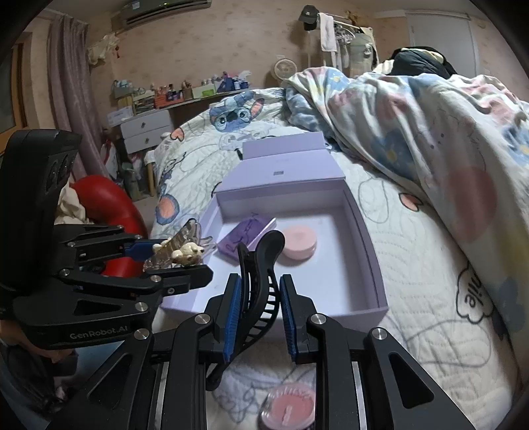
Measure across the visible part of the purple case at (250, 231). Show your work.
True size ≈ 8.9 cm
Edges: (226, 255), (267, 216)
Apparent size = √((267 − 226)² + (255 − 216)²) = 57 px
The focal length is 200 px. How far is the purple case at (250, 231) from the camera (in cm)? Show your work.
Depth = focal length × true size / apparent size = 200 × 8.9 / 57 = 31.2 cm
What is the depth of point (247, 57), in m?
1.42
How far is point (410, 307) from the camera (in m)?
0.18
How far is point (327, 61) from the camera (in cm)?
121.6
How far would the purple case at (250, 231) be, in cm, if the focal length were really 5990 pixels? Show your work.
Depth = focal length × true size / apparent size = 5990 × 8.9 / 57 = 935.3 cm
